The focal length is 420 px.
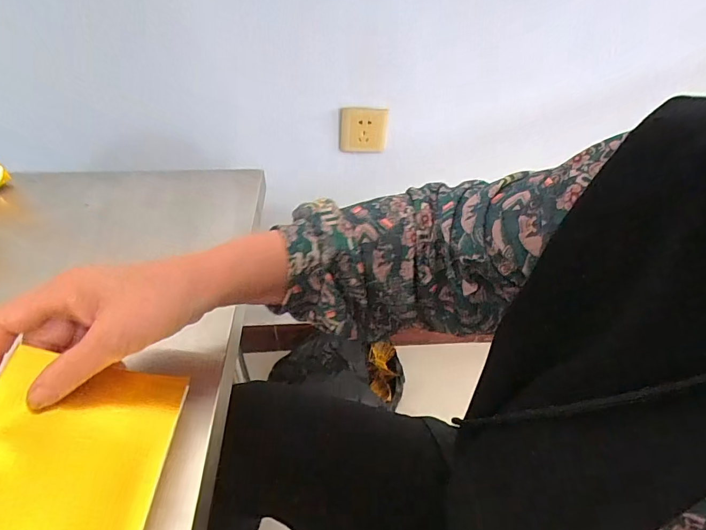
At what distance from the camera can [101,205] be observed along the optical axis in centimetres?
47.5

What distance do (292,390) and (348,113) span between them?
0.63 m

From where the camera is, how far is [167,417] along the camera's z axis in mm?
334

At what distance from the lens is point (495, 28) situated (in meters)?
0.55

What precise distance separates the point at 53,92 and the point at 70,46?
0.11m

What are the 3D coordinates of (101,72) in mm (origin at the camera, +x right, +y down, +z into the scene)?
(-394, -302, 668)

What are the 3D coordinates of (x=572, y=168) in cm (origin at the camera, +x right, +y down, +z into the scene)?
(14.0, -6.1, 26.6)

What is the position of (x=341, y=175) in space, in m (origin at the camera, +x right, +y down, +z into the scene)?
(-0.023, -0.191, 0.895)

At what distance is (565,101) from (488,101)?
6.13 inches

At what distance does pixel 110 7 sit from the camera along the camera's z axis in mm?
568

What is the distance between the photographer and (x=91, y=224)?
46.6 cm

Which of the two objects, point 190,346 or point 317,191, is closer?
point 190,346

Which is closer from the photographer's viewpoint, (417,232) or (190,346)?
(417,232)

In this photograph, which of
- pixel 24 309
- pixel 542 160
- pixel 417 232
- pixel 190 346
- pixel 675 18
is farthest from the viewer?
pixel 542 160

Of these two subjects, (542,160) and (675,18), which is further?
(542,160)

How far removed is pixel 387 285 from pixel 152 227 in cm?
27.8

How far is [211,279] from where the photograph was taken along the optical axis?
0.29 meters

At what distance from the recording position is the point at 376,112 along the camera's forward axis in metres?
0.74

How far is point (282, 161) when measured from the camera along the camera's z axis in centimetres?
84.9

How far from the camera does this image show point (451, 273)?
337 millimetres

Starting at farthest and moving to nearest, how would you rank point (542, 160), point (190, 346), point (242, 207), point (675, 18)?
1. point (542, 160)
2. point (675, 18)
3. point (242, 207)
4. point (190, 346)

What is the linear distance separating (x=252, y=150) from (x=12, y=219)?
0.42m

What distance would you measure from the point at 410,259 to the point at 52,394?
10.29 inches
